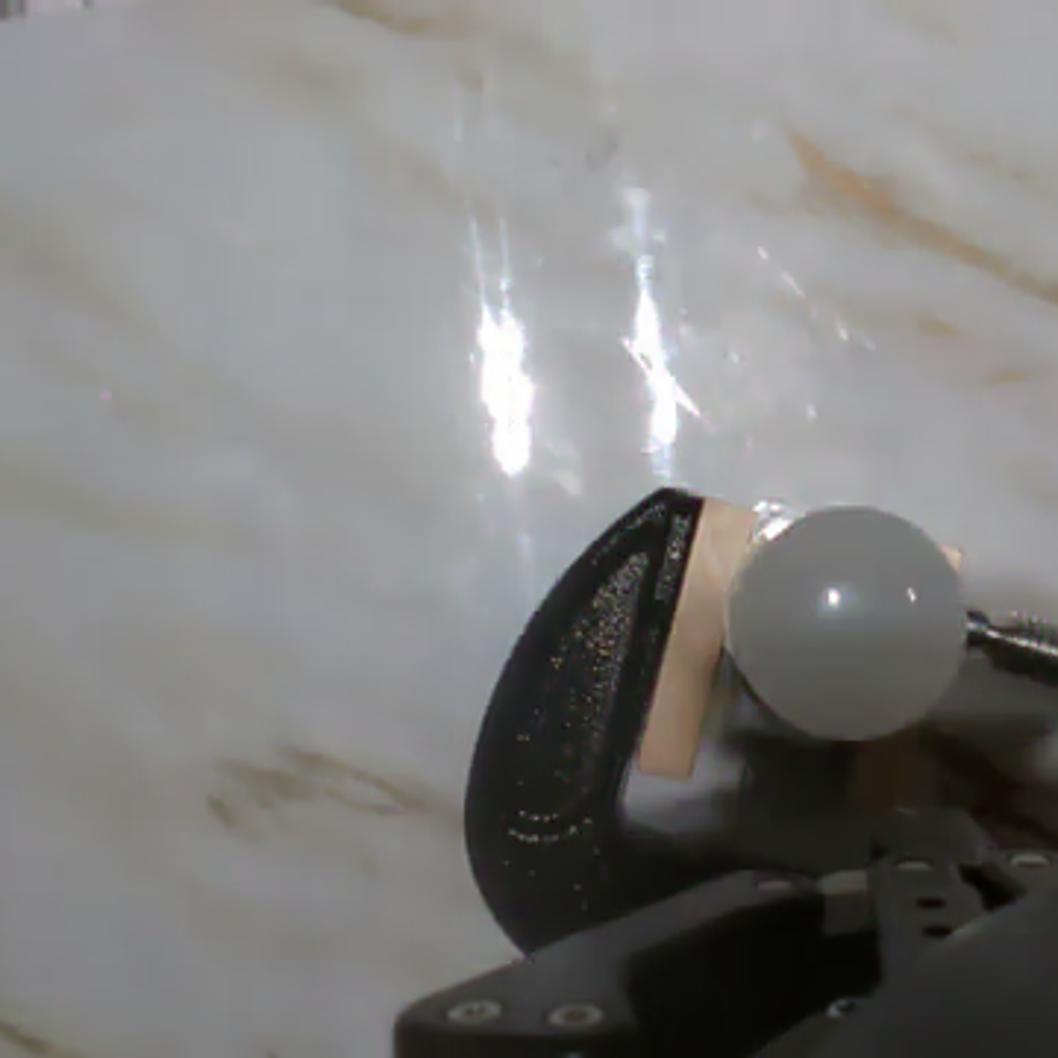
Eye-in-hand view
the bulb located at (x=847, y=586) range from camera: 265 millimeters
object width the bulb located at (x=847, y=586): 47 millimeters
